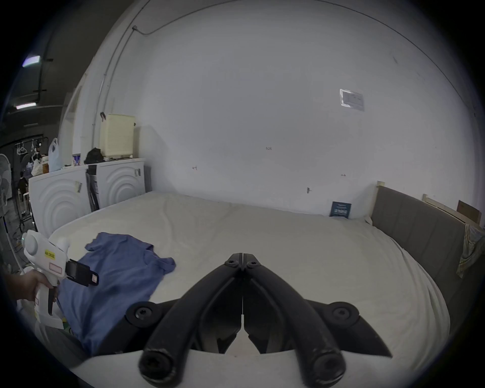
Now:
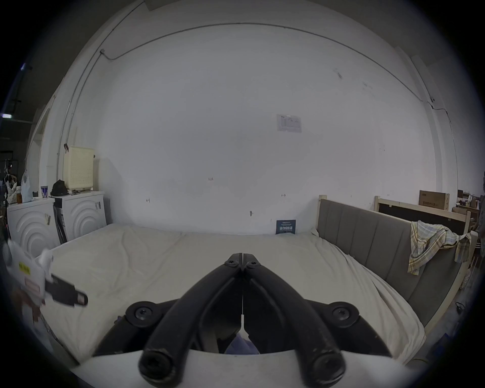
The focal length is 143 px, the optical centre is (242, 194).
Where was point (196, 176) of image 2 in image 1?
[252, 144]
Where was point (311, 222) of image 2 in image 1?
[366, 209]
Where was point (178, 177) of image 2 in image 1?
[231, 144]
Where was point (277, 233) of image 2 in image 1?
[331, 215]
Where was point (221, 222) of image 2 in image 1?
[276, 196]
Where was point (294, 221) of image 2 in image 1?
[349, 205]
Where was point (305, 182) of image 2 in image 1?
[365, 165]
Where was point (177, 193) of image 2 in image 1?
[230, 161]
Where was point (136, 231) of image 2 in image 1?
[179, 199]
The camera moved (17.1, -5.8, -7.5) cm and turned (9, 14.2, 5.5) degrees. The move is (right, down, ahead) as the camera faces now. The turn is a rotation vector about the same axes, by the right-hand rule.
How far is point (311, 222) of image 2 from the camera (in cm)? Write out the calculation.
Same point in image 1: (366, 209)
Lens distortion: too large to triangulate
Depth ~ 120.3 cm
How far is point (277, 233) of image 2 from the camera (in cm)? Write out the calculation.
Same point in image 1: (331, 215)
Lens distortion: too large to triangulate
Depth ~ 121.0 cm
